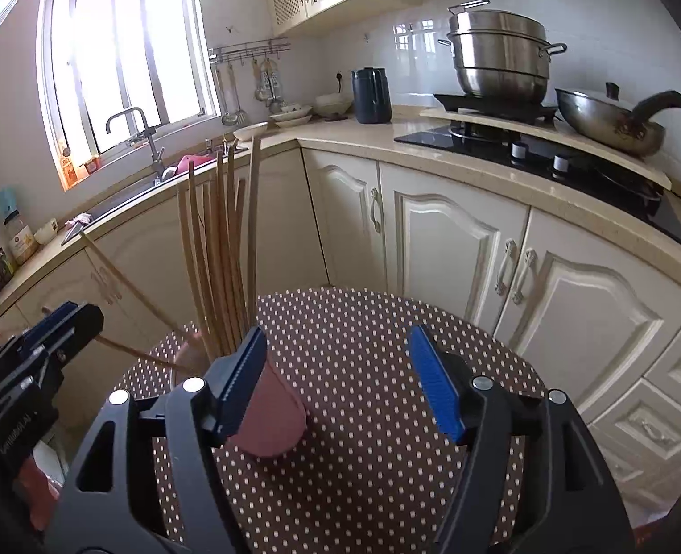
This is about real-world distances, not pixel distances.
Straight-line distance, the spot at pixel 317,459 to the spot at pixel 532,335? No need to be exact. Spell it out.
Fifty-six centimetres.
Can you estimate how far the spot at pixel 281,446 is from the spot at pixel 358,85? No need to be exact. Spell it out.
One hundred eleven centimetres.
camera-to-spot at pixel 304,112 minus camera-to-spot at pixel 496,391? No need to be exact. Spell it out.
One hundred sixteen centimetres.
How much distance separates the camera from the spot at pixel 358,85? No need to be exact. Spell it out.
Eighty-seven centimetres.
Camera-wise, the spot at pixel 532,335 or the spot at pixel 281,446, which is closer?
The spot at pixel 281,446.
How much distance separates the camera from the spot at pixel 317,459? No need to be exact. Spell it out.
Twenty-one centimetres.
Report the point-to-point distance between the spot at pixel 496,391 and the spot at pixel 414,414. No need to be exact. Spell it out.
Nineteen centimetres.
